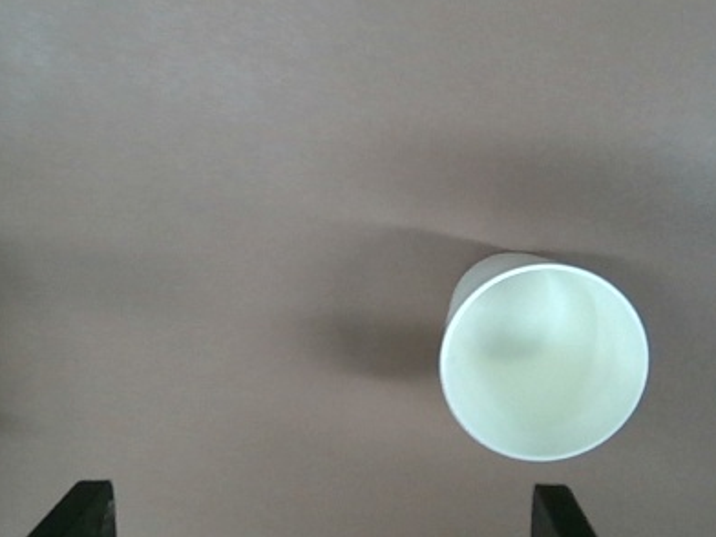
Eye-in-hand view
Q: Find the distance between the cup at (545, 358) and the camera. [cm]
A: 34.4 cm
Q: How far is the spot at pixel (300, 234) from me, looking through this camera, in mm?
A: 342 mm
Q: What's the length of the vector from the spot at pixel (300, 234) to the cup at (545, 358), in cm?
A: 13.3 cm
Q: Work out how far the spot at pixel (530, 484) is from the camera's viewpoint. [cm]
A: 36.5 cm
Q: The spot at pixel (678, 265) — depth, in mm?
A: 338 mm
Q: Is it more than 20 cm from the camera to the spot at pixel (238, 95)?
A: yep
